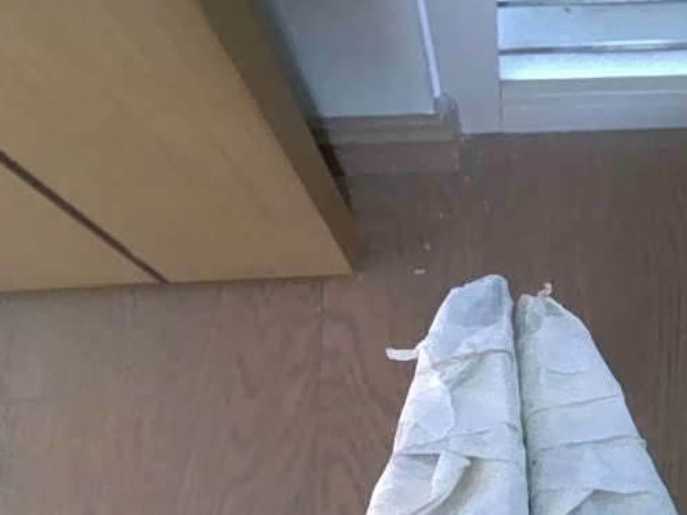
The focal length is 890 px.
| Distance (the spot at pixel (109, 454), the spot at pixel (204, 364)) (cm) | 10.3 |
| lens-to-spot at pixel (60, 230) distance (cm) | 62.6 |
| depth to the spot at pixel (303, 394) (cm) | 70.5 |
| depth reading for the spot at pixel (109, 454) (cm) | 71.5 |
| the spot at pixel (316, 467) distance from viewpoint (cm) | 68.4 |
